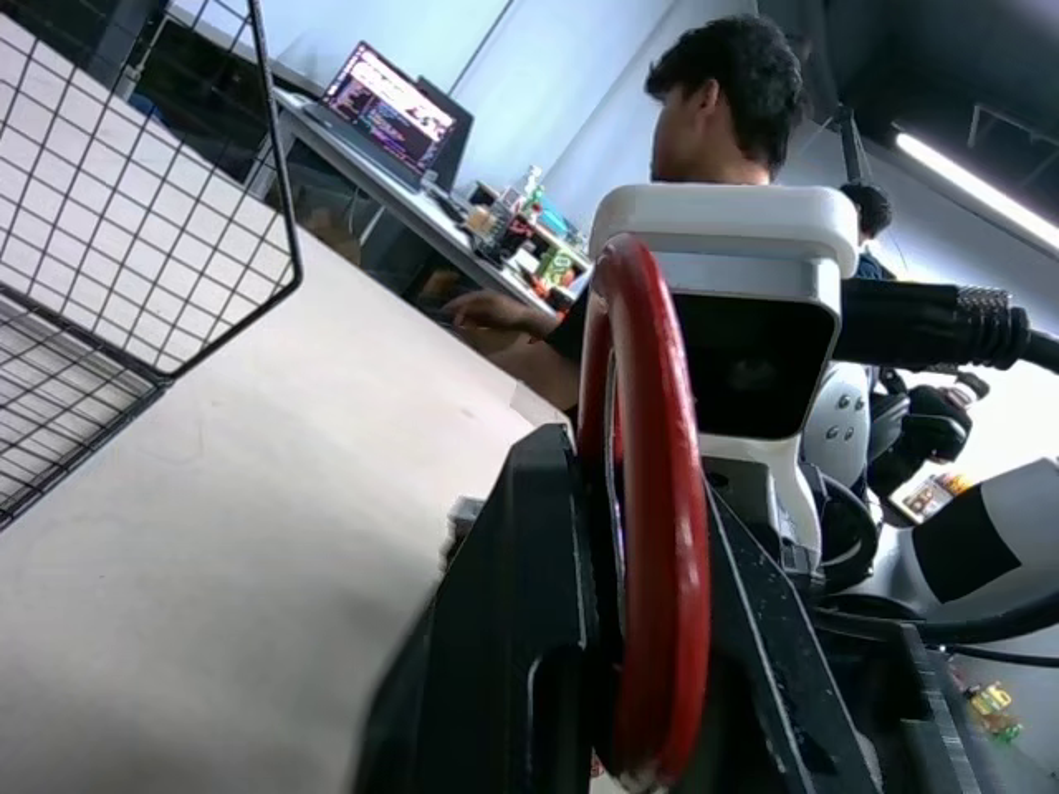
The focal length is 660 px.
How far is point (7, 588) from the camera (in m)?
0.160
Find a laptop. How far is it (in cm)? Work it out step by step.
Position in the image: (369, 106)
Opposite edges: (336, 78), (436, 158)
Apparent size = sqrt((436 - 336)^2 + (158 - 78)^2) = 128 px
Physical size ≈ 30.8 cm
Distance = focal length * physical size / apparent size = 660 * 30.8 / 128 = 158.8 cm
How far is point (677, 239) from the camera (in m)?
0.108
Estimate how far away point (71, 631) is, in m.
0.161
